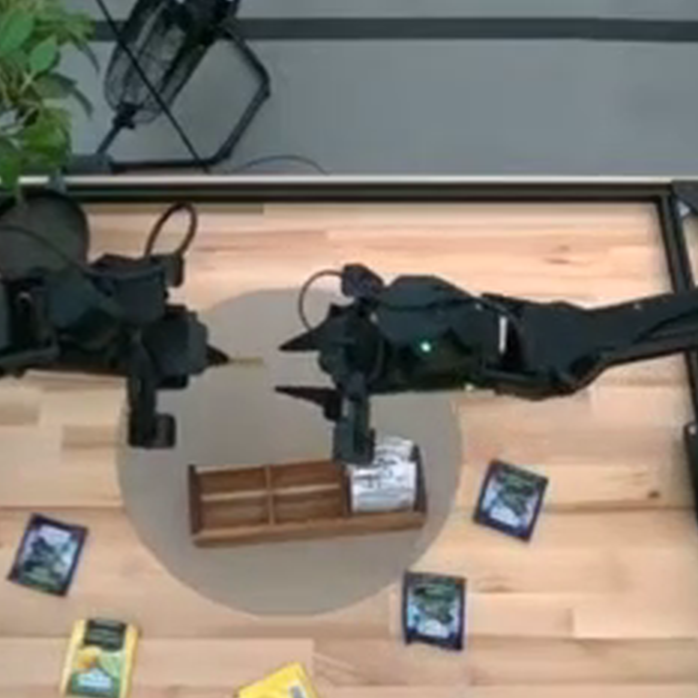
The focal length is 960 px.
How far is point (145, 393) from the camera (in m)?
0.888
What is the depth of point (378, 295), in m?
0.905
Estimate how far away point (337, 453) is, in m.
0.847
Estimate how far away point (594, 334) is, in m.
0.761
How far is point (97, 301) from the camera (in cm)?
75.2
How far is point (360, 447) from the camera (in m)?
0.850
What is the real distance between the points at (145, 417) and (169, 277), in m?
0.131
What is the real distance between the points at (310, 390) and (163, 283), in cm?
16.9
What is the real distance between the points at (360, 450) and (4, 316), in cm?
32.5
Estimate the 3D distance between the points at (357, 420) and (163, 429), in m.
0.178
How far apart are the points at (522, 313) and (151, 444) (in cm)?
35.0
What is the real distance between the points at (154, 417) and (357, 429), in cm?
18.6
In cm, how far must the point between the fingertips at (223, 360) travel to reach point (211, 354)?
2.5
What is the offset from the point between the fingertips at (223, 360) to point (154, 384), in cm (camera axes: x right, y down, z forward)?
-5.9, 2.1, -6.5
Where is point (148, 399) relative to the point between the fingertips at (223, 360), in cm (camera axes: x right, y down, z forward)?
-6.3, 3.4, -7.0
